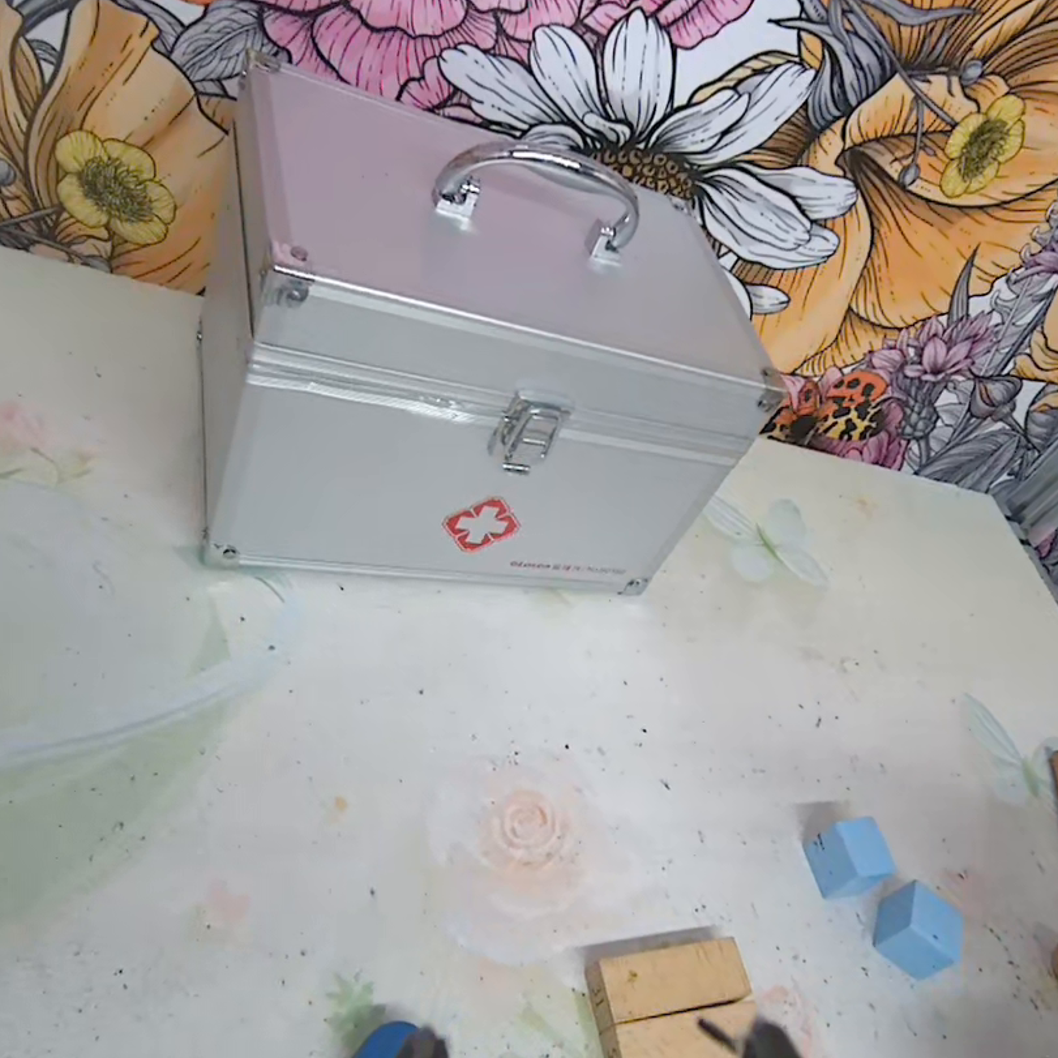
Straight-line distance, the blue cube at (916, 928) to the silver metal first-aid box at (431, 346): 35.5 centimeters.
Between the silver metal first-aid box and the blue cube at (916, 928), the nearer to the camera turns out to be the silver metal first-aid box.
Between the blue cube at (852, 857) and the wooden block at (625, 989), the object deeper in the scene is the blue cube.
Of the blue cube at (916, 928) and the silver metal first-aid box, the silver metal first-aid box is taller.
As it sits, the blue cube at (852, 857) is 3.0 centimeters tall.
